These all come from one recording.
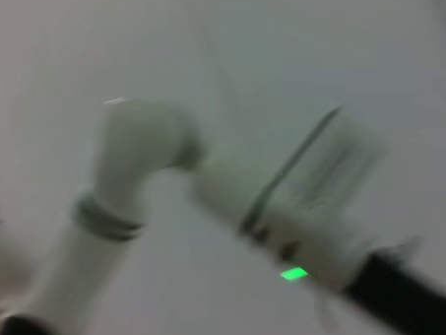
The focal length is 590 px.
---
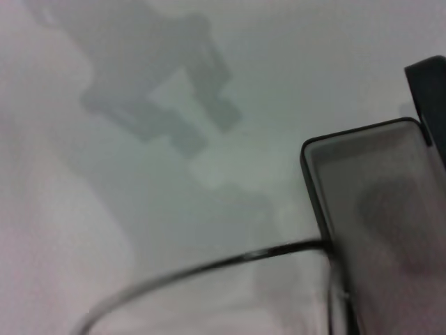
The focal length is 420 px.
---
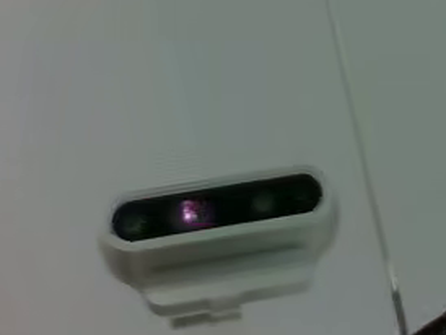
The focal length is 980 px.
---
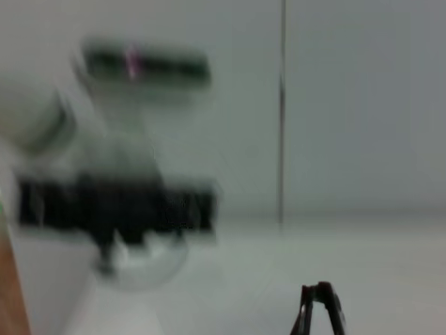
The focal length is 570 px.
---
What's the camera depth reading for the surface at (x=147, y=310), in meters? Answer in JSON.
{"estimate_m": 0.533}
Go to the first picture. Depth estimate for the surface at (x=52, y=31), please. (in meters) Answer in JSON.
{"estimate_m": 0.964}
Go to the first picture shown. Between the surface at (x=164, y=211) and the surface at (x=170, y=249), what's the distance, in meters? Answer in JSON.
{"estimate_m": 0.059}
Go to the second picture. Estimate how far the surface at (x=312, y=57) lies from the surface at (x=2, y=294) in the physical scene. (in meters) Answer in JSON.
{"estimate_m": 0.214}
